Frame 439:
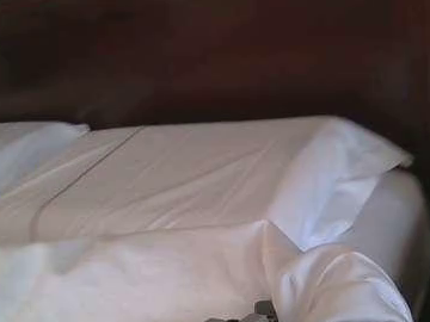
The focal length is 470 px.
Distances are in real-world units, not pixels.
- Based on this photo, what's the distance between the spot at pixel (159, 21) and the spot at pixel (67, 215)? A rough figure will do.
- 464 millimetres
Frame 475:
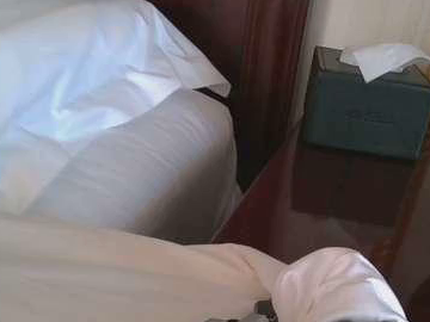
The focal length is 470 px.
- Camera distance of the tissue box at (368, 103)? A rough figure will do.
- 436 millimetres
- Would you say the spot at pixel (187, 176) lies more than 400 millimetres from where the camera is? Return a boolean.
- True
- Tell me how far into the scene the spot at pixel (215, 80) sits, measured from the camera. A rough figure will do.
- 654 millimetres
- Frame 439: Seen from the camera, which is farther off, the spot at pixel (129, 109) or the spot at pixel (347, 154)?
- The spot at pixel (129, 109)
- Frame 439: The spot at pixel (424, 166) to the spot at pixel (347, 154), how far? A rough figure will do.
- 179 millimetres
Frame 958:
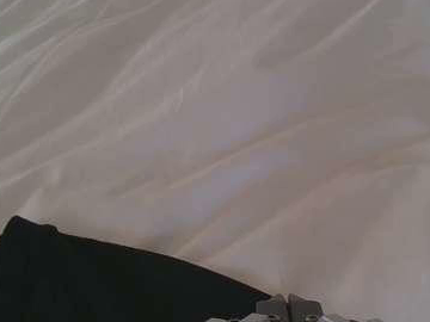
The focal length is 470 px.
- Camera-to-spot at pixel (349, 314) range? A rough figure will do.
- 205 millimetres
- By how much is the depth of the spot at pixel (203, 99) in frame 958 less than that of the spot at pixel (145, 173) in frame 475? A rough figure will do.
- 74 millimetres
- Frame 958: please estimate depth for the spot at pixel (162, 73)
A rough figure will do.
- 413 millimetres
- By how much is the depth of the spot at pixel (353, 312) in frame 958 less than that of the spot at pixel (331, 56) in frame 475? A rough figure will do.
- 270 millimetres
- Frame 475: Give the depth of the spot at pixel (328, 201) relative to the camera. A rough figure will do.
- 380 millimetres
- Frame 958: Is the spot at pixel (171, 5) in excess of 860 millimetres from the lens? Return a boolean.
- False
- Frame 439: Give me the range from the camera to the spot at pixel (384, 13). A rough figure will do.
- 751 millimetres
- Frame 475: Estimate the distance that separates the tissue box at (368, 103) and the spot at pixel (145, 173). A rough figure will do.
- 218 millimetres
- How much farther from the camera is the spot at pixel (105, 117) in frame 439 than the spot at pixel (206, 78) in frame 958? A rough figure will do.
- 878 millimetres
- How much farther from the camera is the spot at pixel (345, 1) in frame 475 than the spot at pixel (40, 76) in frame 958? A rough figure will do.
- 209 millimetres
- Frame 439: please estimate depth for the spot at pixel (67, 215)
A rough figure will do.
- 769 millimetres
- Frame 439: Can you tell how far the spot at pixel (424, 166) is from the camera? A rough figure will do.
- 811 millimetres
